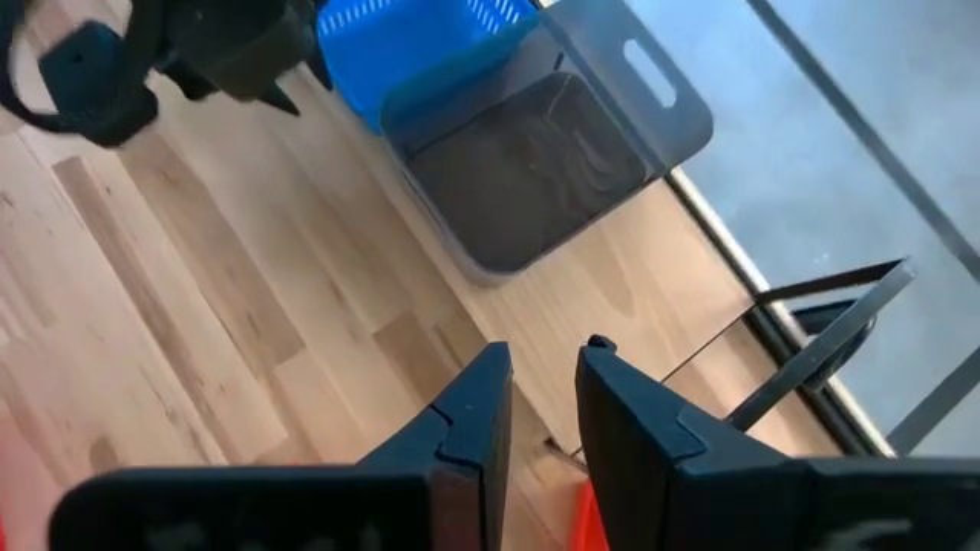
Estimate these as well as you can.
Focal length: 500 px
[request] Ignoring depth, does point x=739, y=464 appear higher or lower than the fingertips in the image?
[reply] Lower.
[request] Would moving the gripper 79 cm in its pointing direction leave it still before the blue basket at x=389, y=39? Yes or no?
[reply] No.
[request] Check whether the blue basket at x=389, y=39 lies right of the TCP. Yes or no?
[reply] No.
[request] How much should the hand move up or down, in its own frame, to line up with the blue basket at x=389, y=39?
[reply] 9.8 cm up.
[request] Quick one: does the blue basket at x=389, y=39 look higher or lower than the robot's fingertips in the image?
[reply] Higher.
